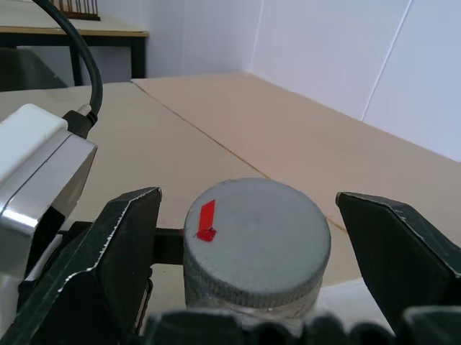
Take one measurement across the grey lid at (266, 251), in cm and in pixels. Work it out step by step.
Physical span ≈ 4.2 cm
Endpoints: (184, 235), (326, 263)
Apparent span = √((326 − 184)² + (263 − 235)²) = 145 px
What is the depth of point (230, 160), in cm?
44.0
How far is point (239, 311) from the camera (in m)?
0.067
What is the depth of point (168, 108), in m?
0.583
